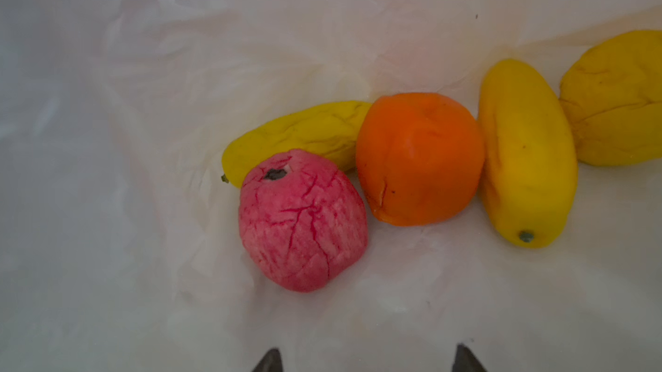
gripper pushed 20 centimeters where it points... still short of the round orange toy fruit seen at x=420, y=159?
no
What is the two-direction offset between the gripper axis and the glossy pink-red toy fruit seen at x=303, y=221? Give it in cm. Reply in plain English.
Move 2.9 centimeters left and 0.6 centimeters up to align with the glossy pink-red toy fruit seen at x=303, y=221.
Relative to the gripper's current aim, how far over and up or down is the round orange toy fruit seen at x=420, y=159? Give it in cm. Reply in plain English.
You'd go 2.9 centimeters right and 2.6 centimeters up.
What is the forward (approach-axis) distance from the jaw tips to the glossy pink-red toy fruit seen at x=303, y=221? Give it in cm. Reply in plain English.
6.5 centimeters from the fingertips.
